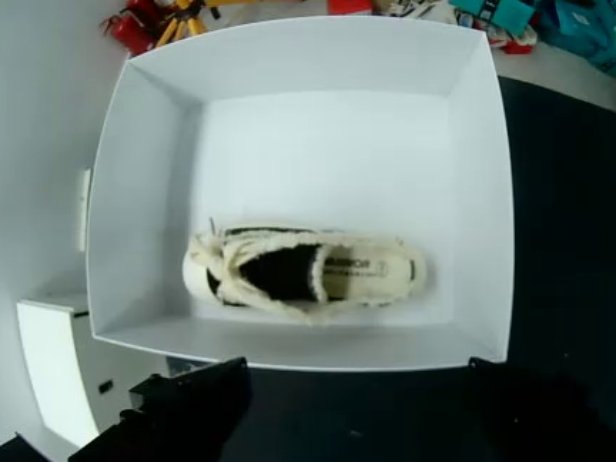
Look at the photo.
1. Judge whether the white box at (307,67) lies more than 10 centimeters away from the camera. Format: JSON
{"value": true}
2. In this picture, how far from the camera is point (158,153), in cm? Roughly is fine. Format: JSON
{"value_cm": 35}
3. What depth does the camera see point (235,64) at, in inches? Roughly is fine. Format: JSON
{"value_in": 12}
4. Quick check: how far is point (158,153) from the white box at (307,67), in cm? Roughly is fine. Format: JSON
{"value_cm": 21}
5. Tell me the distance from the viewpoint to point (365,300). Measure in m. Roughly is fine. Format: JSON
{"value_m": 0.28}
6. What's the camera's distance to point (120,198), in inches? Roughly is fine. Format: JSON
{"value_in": 11}
